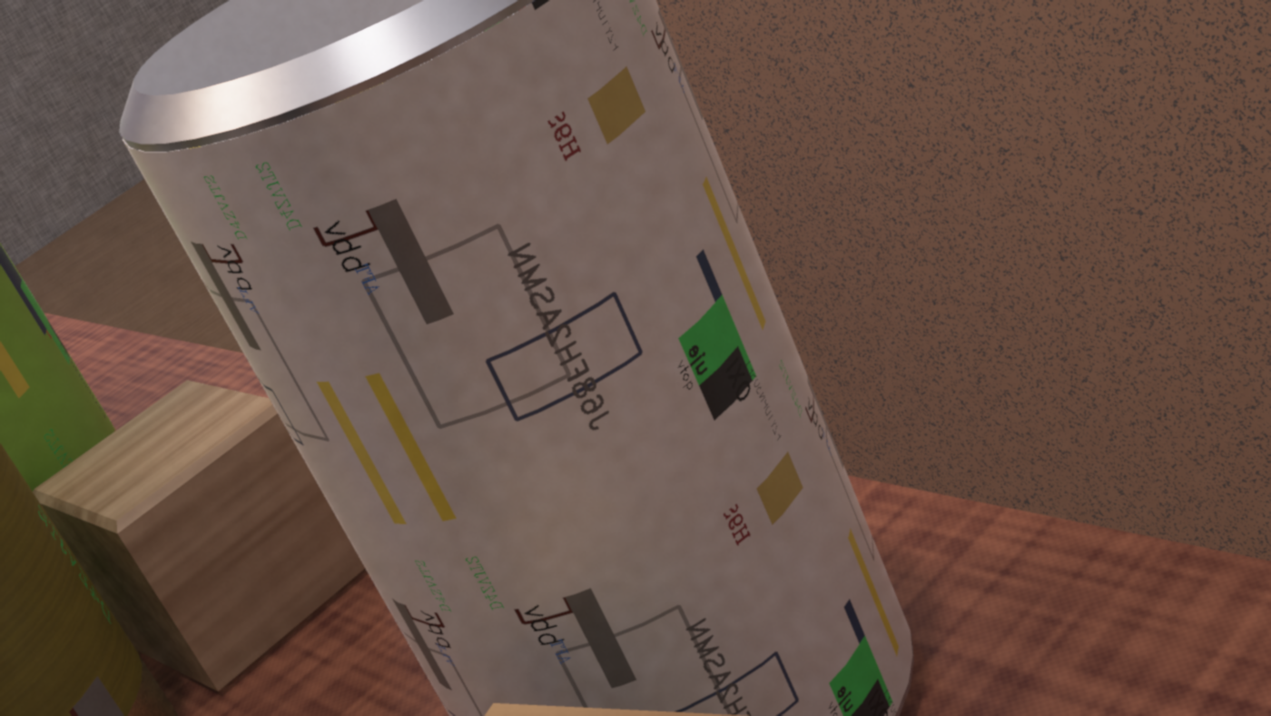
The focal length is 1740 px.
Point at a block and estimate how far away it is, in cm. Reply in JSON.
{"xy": [202, 531], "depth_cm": 31.8}
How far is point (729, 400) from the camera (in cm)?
21.2
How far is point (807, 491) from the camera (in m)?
0.23
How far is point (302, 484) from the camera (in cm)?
33.1
